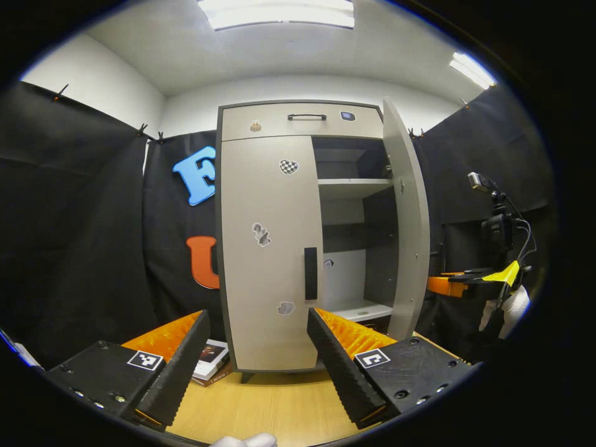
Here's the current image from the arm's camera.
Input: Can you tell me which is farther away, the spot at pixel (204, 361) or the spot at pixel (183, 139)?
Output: the spot at pixel (183, 139)
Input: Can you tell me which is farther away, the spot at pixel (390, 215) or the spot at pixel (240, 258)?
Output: the spot at pixel (390, 215)
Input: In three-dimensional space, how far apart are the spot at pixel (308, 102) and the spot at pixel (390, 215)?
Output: about 473 mm
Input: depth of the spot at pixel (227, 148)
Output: about 481 mm
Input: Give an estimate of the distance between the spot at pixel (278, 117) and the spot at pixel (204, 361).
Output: about 974 mm
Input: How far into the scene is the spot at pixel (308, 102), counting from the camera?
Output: about 524 mm
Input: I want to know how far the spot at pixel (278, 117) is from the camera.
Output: about 506 mm
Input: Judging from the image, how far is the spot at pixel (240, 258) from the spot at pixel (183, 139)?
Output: about 955 mm
